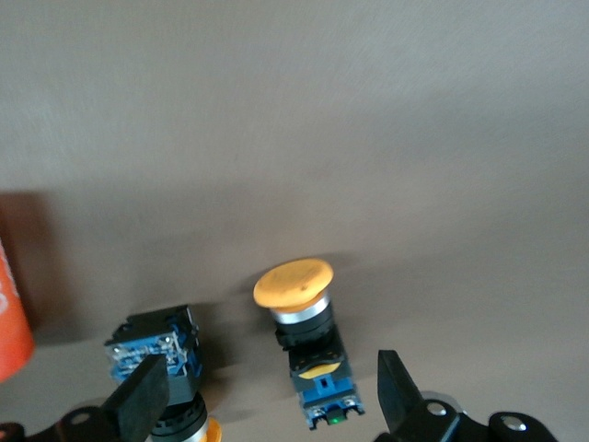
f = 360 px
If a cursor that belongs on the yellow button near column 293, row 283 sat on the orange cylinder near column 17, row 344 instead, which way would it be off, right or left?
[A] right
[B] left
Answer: [B]
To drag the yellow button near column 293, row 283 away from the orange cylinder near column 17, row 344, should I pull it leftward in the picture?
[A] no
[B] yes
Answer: [A]
